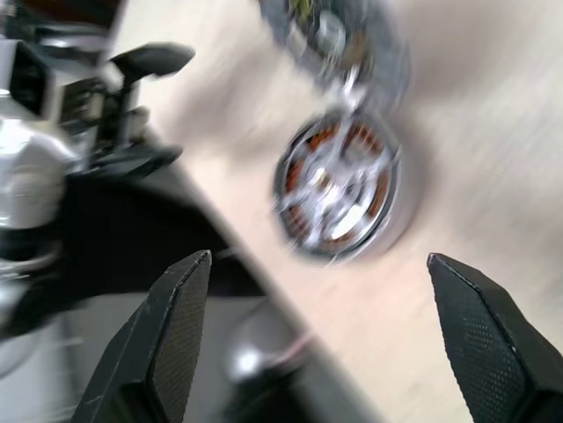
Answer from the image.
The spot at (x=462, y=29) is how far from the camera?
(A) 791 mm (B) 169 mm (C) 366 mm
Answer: B
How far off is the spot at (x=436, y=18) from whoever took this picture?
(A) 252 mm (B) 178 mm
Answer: B
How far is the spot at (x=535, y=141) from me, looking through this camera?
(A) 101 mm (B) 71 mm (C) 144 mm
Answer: C
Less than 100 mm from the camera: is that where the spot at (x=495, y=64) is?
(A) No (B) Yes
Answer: A
